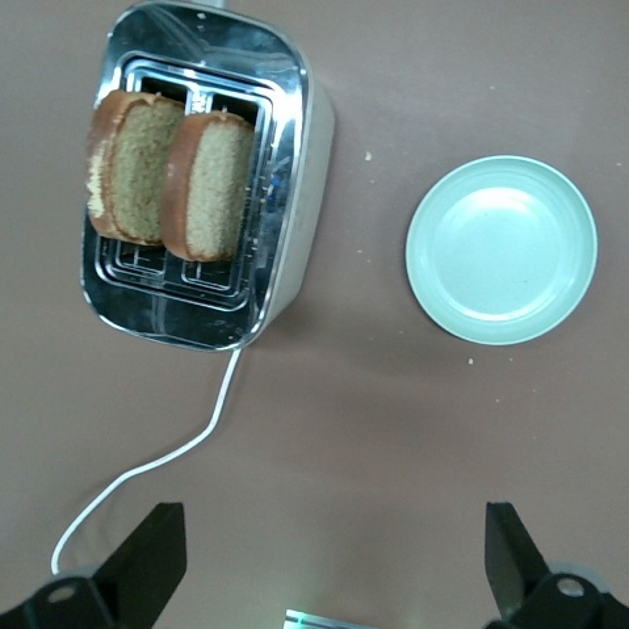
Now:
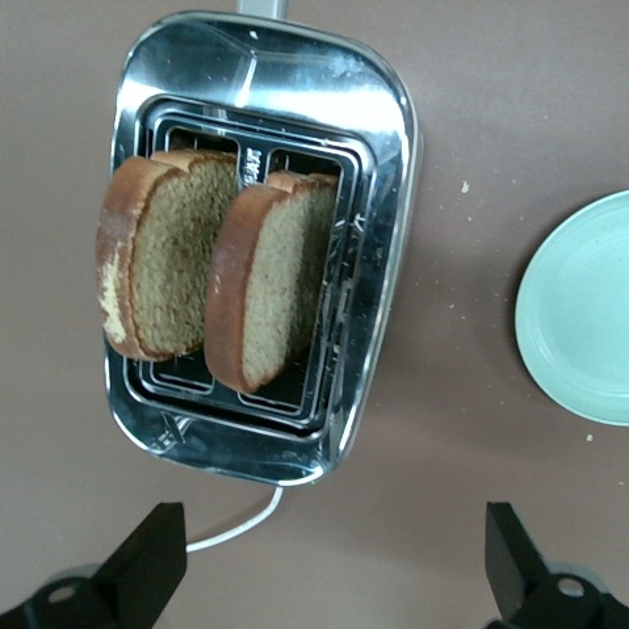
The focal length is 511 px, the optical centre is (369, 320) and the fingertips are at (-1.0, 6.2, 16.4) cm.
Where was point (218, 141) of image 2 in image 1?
[174, 92]
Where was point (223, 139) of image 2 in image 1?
[178, 90]
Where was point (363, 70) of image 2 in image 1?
[273, 42]
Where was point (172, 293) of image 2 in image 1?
[137, 191]
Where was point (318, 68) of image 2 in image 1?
[244, 40]
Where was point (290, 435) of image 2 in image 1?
[221, 307]
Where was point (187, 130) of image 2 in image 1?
[152, 80]
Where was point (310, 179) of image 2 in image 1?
[239, 117]
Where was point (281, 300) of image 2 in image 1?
[216, 200]
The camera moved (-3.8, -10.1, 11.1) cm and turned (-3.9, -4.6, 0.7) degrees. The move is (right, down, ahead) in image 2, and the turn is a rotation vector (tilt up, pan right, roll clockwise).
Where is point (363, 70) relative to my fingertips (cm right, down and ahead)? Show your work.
Match in image 1: (273, 42)
Lens distortion: small
Corrected for the turn = (273, 42) rotated by (3.9, 4.6, -0.7) degrees = (308, 0)
Disparity in y = 0 - 70 = -70 px
Pixels from centre = 0 - 320 = -320 px
Depth = (focal length · move down - pixels from centre · move ahead) / disparity = (511 · (-10.1) - (-320) · 11.1) / (-70) = (-5161.1 - (-3552)) / (-70) = -1609.1 / (-70) = 23.0 cm
Right of the camera ≈ -0.3 cm
Down from the camera ≈ -11.4 cm
From the fingertips = (right, down, depth) - fingertips = (-0.3, -11.4, 23.0) - (-1.0, 6.2, 16.4) = (0.7, -17.6, 6.6) cm
Between the fingers? no
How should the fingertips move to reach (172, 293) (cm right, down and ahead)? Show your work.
Match in image 1: (137, 191)
Lens distortion: small
Corrected for the turn = (137, 191) rotated by (3.9, 4.6, -0.7) degrees = (179, 161)
Disparity in y = 161 - 293 = -132 px
Pixels from centre = 161 - 320 = -159 px
Depth = (focal length · move down - pixels from centre · move ahead) / disparity = (511 · (-10.1) - (-159) · 11.1) / (-132) = (-5161.1 - (-1764.9)) / (-132) = -3396.2 / (-132) = 25.7 cm
Right of the camera = (x - centre x) · depth / focal length = (172 - 369) · 25.7 / 511 = -9.9 cm
Down from the camera = (y - centre y) · depth / focal length = (293 - 320) · 25.7 / 511 = -1.4 cm
From the fingertips = (right, down, depth) - fingertips = (-9.9, -1.4, 25.7) - (-1.0, 6.2, 16.4) = (-8.9, -7.6, 9.3) cm
Between the fingers? no
